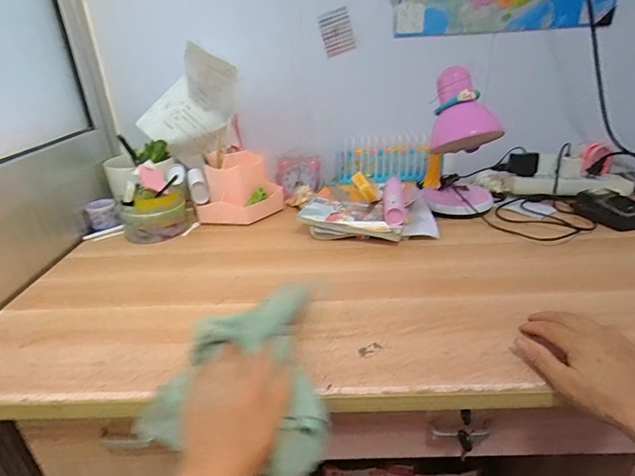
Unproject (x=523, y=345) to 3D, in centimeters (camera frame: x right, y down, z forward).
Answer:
(21.6, 11.3, 41.6)

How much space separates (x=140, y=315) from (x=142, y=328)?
0.097 ft

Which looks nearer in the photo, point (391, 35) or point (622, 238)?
point (622, 238)

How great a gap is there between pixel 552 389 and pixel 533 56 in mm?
715

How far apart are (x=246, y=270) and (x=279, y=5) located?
0.54m

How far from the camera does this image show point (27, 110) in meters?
0.65

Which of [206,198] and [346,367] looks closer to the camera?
[346,367]

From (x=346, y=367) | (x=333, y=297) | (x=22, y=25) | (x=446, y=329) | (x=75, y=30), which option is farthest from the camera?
(x=75, y=30)

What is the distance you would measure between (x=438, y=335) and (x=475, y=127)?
1.078ft

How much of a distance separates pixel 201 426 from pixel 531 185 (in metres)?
0.76

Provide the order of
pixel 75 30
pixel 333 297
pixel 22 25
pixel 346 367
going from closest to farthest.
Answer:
1. pixel 346 367
2. pixel 333 297
3. pixel 22 25
4. pixel 75 30

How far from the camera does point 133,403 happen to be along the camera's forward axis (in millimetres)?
397

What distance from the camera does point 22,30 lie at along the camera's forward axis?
644mm

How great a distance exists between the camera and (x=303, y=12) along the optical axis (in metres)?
0.77

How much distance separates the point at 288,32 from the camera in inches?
31.71

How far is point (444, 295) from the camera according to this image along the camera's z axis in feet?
1.75

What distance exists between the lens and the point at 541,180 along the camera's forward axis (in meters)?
0.81

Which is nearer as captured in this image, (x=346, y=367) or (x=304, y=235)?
(x=346, y=367)

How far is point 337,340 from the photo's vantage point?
1.526 ft

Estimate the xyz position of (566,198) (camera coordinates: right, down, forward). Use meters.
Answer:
(0.484, -0.076, 0.768)

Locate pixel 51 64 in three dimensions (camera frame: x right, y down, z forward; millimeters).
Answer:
(-473, -309, 705)

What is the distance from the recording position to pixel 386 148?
864 mm

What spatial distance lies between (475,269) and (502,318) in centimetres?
12.1
